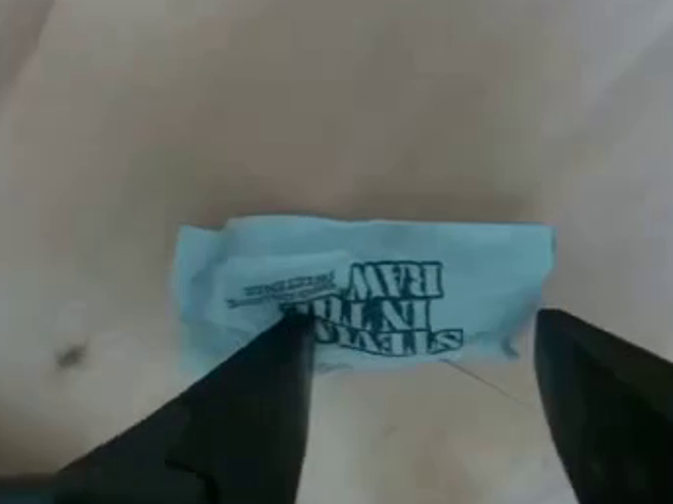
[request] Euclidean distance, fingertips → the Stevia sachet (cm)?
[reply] 1.4 centimetres.
